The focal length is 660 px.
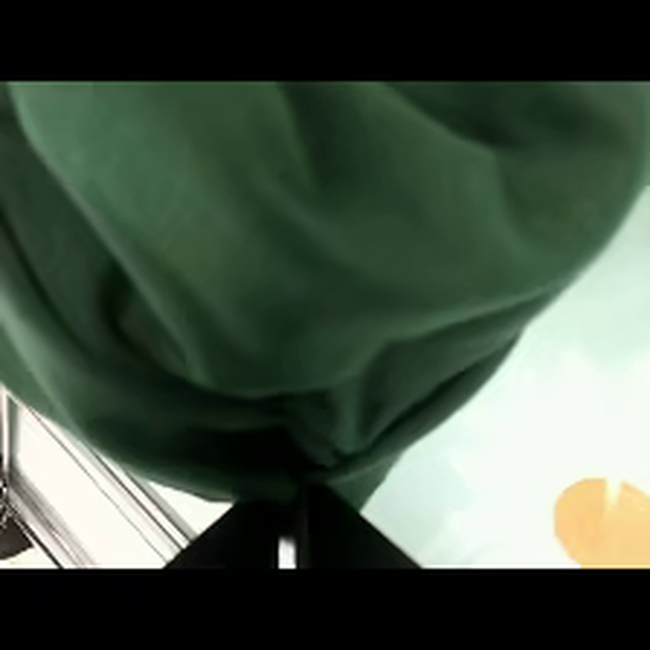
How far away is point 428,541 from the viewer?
279 millimetres

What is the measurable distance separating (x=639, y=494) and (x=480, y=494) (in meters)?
0.057

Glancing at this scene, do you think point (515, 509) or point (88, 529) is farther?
point (88, 529)

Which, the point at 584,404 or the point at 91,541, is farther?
the point at 91,541

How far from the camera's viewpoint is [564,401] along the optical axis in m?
0.214

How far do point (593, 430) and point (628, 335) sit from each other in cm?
3.5

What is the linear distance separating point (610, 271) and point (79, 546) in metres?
0.560

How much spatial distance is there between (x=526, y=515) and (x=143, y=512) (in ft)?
1.091

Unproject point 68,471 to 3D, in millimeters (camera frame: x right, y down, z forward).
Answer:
(-186, 96, 578)

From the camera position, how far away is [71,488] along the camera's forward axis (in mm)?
588

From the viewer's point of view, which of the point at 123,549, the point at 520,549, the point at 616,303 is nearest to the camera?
the point at 616,303

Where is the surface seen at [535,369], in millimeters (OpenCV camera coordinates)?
(83, 3, 217)

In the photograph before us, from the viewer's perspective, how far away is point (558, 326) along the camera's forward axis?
207 mm

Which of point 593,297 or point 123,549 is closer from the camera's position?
point 593,297

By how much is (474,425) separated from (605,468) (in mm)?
45

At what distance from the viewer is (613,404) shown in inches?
8.02

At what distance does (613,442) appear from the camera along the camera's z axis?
0.208m

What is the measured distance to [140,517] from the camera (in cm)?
51.0

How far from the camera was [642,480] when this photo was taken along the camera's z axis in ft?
0.675

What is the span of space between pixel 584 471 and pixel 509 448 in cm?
2.6

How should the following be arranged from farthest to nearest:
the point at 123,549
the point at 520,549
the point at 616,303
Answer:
the point at 123,549 → the point at 520,549 → the point at 616,303

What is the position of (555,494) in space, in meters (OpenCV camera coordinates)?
(0.094, 0.046, 0.229)

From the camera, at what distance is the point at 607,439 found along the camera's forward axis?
8.23 inches
